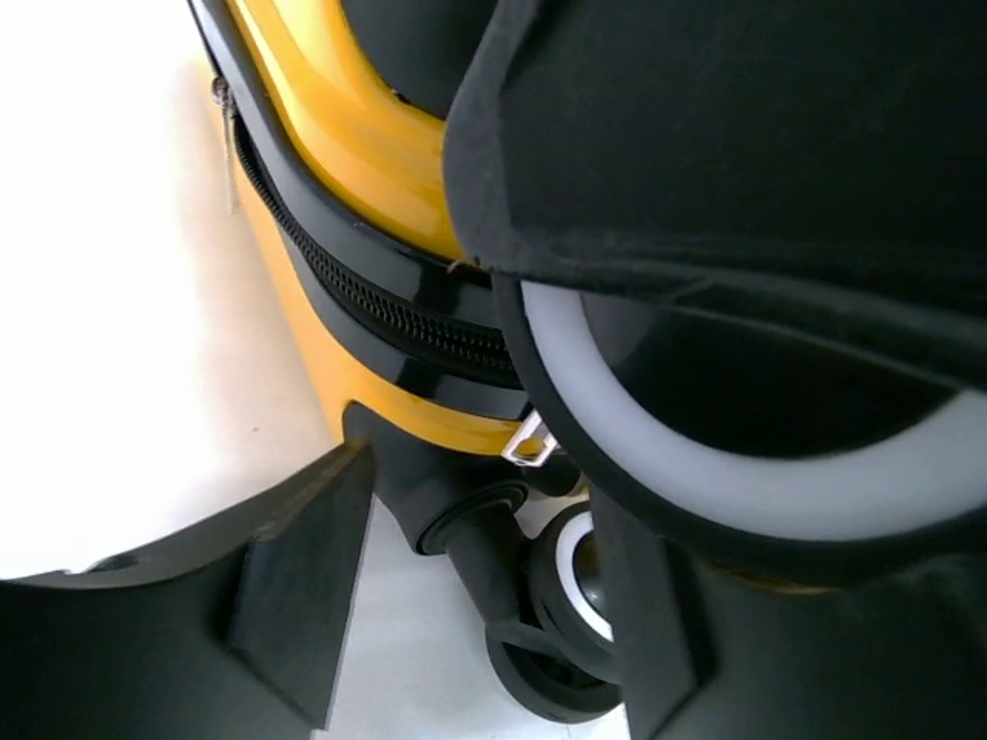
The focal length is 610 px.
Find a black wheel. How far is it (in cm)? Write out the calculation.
Pixel: (549, 686)
Endpoints: (493, 668), (611, 710)
Span in the image = sqrt((611 - 493)**2 + (710 - 668)**2) = 125 px
Actual span ~ 3.8 cm
Distance = focal length * actual span / span in the image = 610 * 3.8 / 125 = 18.5 cm
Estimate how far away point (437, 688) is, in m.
0.194
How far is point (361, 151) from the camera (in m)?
0.136
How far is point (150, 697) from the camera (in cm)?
6.0
